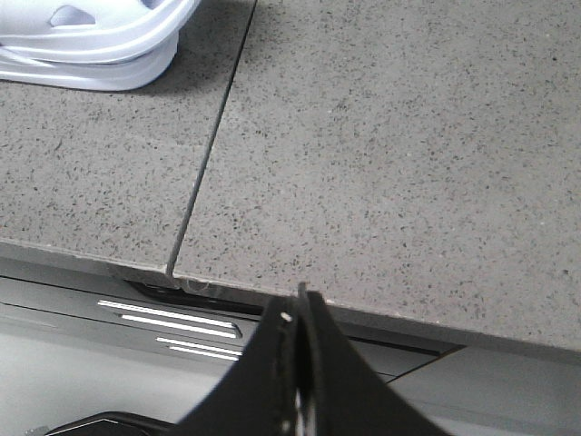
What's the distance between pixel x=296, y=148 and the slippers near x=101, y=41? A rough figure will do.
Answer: Estimated: 14 cm.
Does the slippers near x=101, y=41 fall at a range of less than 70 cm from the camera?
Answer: yes
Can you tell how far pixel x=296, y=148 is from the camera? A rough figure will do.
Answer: Close to 31 cm.
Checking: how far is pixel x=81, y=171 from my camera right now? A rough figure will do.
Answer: 30 cm from the camera.
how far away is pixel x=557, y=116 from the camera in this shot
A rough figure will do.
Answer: Maybe 32 cm.
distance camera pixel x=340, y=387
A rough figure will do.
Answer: Maybe 7 cm.
